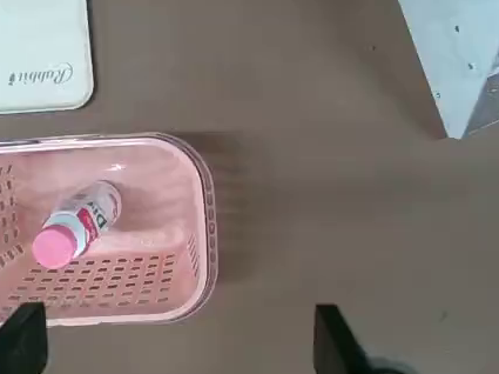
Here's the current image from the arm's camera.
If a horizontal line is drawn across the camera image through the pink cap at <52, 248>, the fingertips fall below it.
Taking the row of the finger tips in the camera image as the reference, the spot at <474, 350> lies below it.
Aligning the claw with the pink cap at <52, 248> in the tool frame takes 14.4 centimeters left and 6.5 centimeters down.
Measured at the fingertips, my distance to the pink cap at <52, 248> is 31.1 centimeters.
